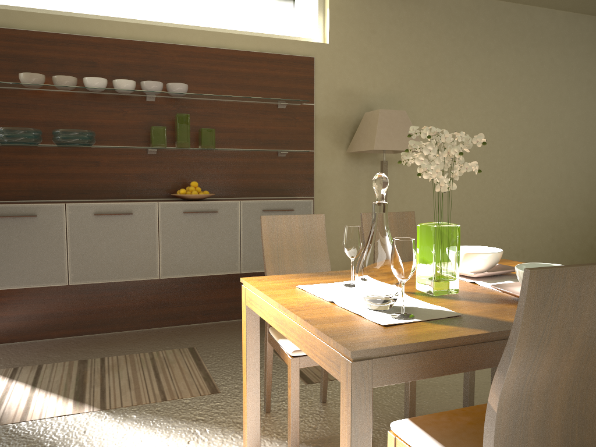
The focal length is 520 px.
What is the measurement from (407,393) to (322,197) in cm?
245

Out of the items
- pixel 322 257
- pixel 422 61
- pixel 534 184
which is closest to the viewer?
pixel 322 257

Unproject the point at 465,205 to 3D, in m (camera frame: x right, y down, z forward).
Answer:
(1.70, -0.19, 5.25)

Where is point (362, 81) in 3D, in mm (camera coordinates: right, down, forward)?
(587, -1294, 4712)

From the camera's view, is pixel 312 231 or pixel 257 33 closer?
pixel 312 231

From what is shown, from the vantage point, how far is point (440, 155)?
1876mm

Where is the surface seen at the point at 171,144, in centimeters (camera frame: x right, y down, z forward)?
(-100, -63, 409)

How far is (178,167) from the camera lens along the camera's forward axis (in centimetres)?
413

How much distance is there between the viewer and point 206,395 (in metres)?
2.88

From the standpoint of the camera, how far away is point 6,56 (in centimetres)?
363

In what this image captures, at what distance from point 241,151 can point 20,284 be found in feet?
6.07

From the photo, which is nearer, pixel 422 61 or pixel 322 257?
pixel 322 257

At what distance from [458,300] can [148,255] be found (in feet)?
8.49

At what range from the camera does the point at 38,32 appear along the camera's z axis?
145 inches

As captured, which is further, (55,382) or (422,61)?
(422,61)

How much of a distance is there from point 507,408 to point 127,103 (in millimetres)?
3560

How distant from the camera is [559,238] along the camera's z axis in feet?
18.9

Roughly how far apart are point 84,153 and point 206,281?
1.38m

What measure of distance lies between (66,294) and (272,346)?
2145 mm

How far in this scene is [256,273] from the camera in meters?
4.44

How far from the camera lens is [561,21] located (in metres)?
5.52

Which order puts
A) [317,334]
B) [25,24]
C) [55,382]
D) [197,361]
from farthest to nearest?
[25,24] → [197,361] → [55,382] → [317,334]

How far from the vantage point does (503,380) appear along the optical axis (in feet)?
3.74
